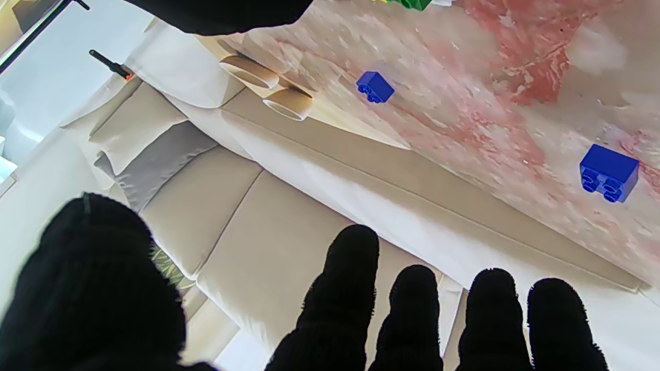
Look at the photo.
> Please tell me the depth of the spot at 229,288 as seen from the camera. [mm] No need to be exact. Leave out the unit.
683
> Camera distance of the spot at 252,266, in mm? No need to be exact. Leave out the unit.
679
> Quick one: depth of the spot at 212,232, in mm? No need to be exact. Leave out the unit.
736
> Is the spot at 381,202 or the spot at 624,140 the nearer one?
spot at 624,140
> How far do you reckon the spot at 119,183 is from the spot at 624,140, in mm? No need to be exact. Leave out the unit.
850
